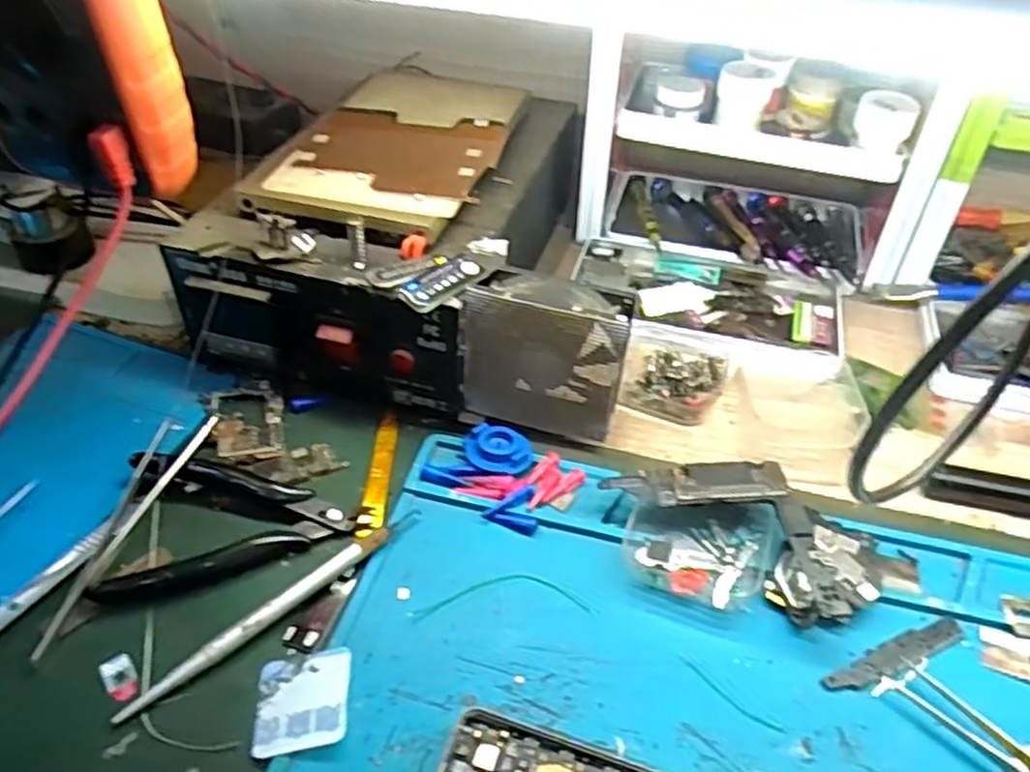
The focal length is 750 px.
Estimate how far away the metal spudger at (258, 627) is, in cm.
31.8
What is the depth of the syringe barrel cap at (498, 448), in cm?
38.4
